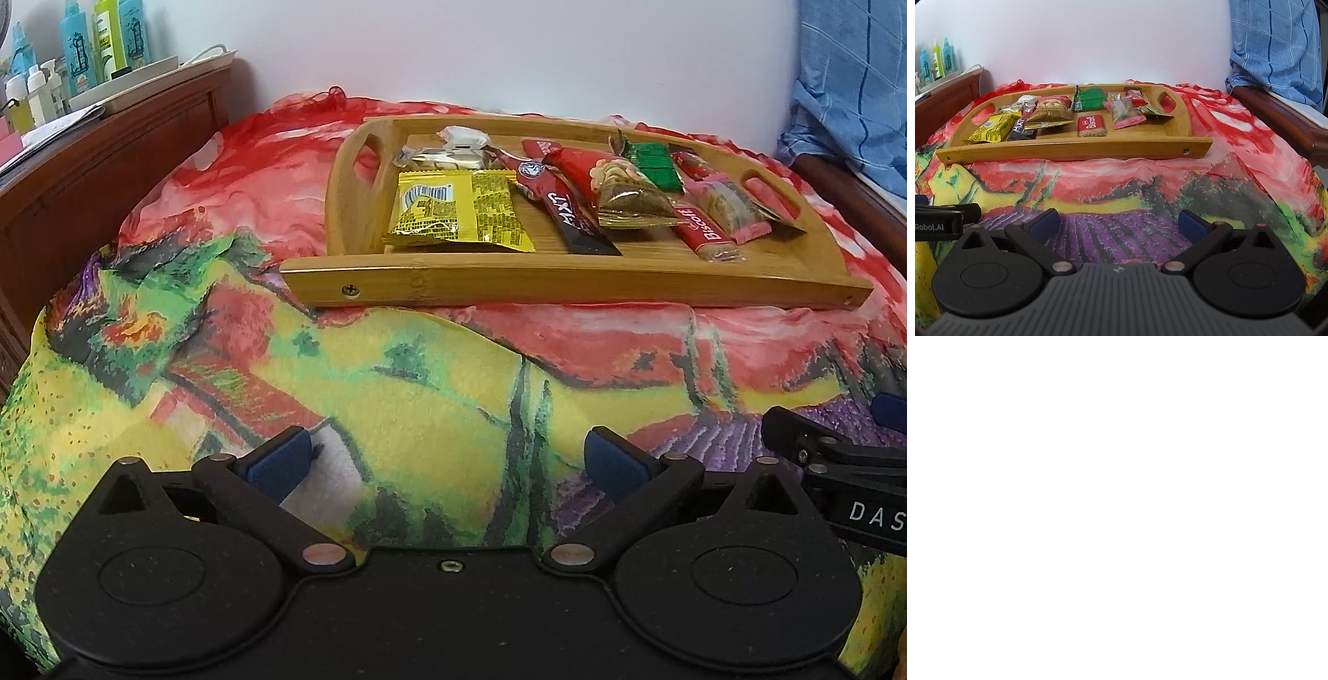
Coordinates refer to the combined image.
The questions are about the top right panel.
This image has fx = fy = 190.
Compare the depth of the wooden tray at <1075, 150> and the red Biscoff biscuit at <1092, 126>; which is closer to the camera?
wooden tray
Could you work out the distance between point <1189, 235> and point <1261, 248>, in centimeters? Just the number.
6.3
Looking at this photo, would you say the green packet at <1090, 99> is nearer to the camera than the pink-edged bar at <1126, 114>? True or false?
false
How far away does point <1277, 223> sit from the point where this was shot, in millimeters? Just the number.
135
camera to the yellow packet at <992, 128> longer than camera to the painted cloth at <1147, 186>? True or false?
true
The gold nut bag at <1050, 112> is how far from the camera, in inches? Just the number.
9.3
